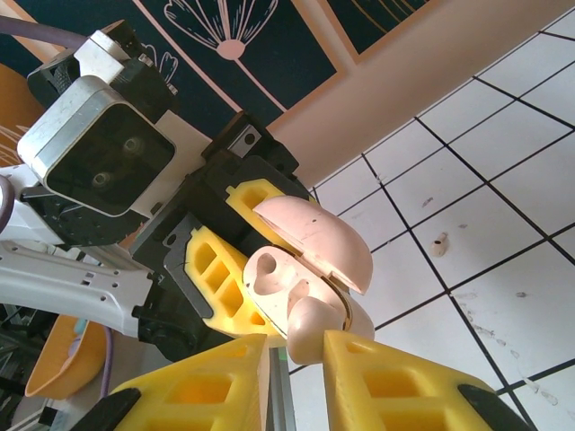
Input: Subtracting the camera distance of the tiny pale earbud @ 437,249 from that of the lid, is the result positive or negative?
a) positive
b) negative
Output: b)
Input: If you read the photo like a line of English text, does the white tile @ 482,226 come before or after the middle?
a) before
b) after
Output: b)
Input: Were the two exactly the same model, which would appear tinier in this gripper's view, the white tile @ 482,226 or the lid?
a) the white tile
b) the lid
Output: a)
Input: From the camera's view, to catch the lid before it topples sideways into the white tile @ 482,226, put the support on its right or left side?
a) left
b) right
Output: b)
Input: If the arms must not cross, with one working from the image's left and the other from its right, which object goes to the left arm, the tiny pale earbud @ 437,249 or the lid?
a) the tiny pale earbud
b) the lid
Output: b)
